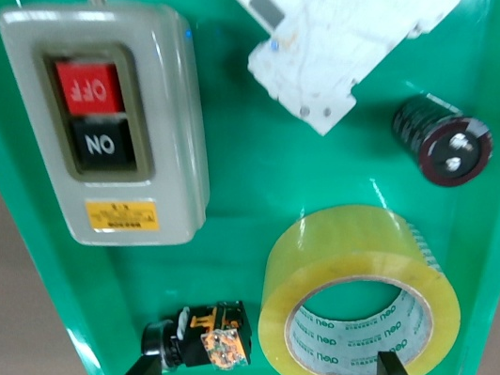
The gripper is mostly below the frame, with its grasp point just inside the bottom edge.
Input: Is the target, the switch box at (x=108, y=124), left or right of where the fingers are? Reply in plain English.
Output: To line up with the switch box at (x=108, y=124), the gripper must shift left.
